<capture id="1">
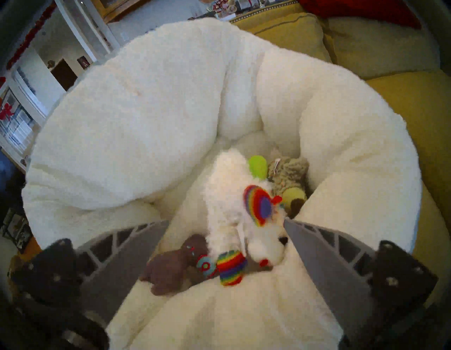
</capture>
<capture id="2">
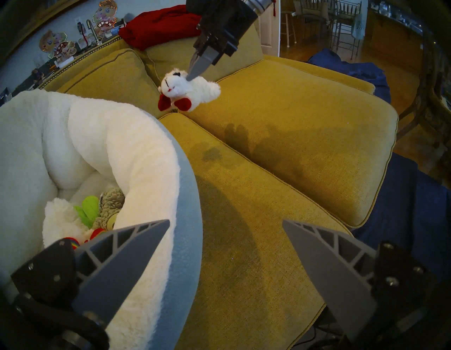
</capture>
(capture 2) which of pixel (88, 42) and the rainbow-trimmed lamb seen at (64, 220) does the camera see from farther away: pixel (88, 42)
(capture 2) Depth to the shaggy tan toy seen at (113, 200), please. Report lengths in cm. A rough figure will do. 24
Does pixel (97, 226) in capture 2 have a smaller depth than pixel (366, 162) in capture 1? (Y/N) N
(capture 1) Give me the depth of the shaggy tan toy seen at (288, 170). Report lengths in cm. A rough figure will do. 22
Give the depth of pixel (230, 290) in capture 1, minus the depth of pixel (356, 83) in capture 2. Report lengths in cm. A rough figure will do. -54
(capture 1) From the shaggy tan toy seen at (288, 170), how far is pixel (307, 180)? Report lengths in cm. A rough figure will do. 3
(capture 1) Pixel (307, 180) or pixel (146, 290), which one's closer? pixel (146, 290)
